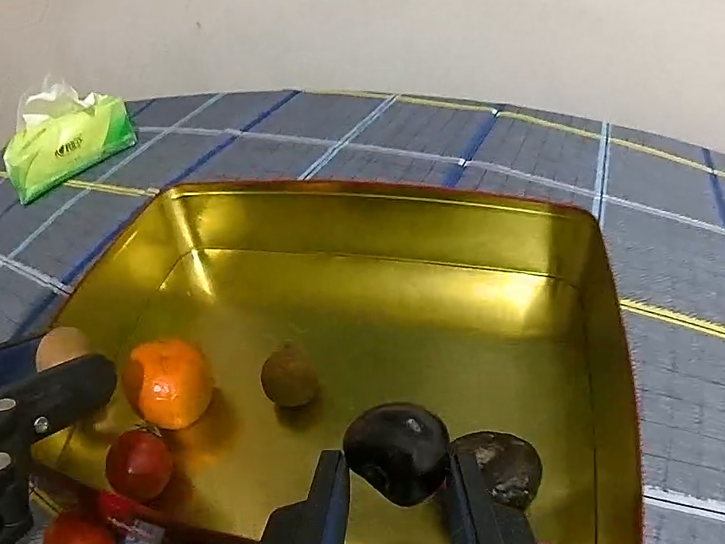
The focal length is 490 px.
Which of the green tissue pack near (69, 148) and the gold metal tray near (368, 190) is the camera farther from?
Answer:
The green tissue pack
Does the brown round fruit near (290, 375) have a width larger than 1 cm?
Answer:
Yep
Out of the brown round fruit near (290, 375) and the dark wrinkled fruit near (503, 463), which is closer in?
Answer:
The dark wrinkled fruit
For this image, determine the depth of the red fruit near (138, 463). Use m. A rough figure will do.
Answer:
0.17 m
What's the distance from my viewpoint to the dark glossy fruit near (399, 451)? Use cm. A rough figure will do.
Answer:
11 cm
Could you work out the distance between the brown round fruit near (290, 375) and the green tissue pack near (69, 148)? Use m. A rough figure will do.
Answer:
0.38 m
